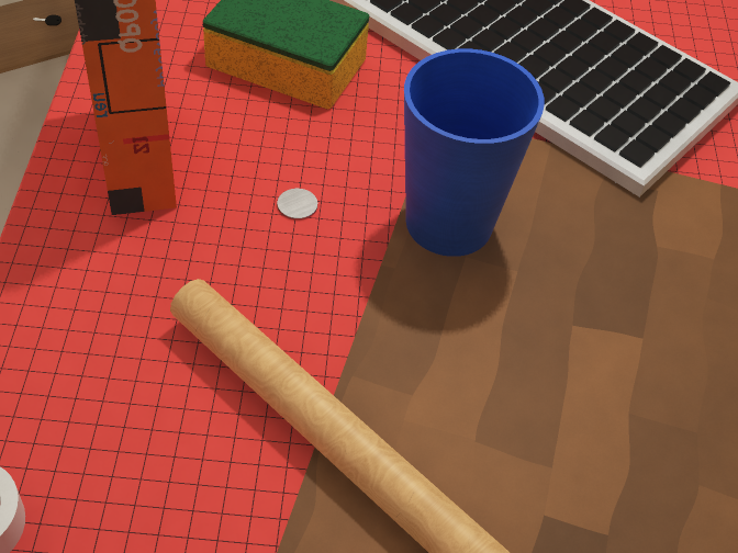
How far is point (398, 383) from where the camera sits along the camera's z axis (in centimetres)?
56.2

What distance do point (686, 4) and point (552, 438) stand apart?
1.324 ft

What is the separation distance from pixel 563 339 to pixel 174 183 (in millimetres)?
239

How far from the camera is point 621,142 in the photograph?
2.187ft

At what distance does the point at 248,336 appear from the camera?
543mm

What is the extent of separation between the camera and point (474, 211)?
1.915 feet

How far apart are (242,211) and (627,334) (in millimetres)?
234

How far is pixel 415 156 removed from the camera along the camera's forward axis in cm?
56.7

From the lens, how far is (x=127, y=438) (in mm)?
531

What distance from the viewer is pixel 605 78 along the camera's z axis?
2.312 ft

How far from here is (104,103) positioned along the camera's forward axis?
0.56 metres

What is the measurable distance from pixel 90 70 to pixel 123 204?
0.10m

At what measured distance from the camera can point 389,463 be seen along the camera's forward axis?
502mm

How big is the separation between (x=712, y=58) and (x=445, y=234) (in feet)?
0.93

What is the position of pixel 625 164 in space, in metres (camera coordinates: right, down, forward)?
(0.159, -0.070, 0.659)

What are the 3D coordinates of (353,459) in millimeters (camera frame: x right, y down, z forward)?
(-8, 87, 506)

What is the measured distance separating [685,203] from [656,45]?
13.4 cm

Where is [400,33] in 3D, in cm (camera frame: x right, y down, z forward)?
(2.1, -16.6, 72.6)
